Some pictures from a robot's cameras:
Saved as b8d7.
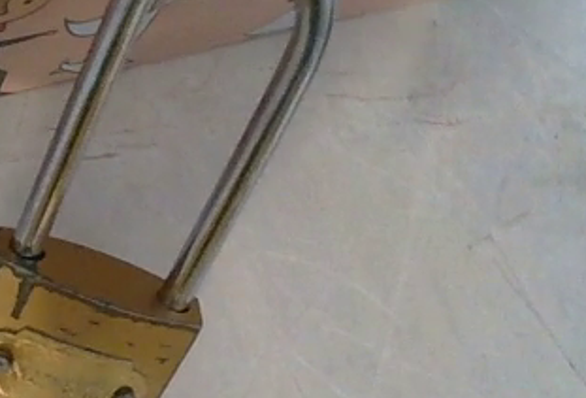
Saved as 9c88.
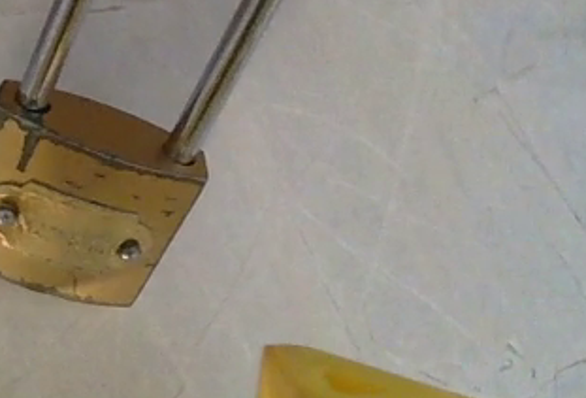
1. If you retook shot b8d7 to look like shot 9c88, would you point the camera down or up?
down
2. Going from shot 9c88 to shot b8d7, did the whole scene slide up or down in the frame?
down
